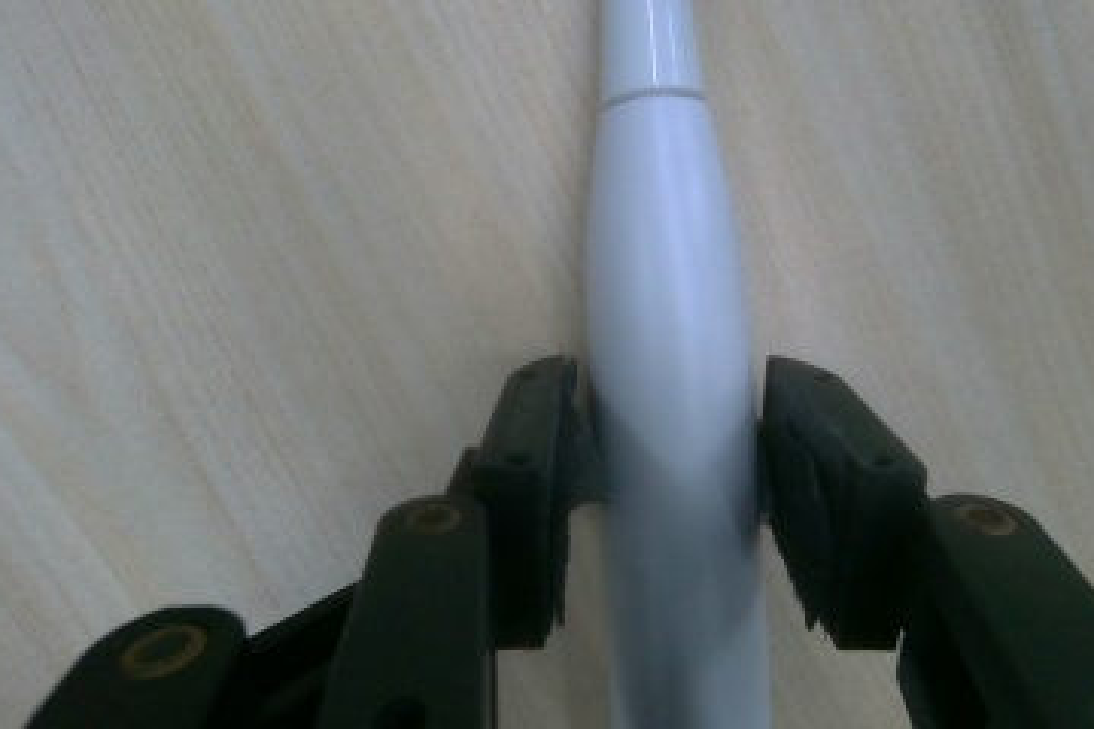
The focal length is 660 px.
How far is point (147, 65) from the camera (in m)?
0.10
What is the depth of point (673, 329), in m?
0.09
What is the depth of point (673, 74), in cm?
8.6
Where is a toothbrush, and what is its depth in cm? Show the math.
Position in the image: (663, 259)
Edges: (590, 369), (748, 361)
Size in the image = √((748 − 590)² + (369 − 361)²) = 158 px
Actual size ≈ 2.1 cm
Distance from the camera = focal length × actual size ÷ size in the image = 660 × 2.1 ÷ 158 = 8.8 cm
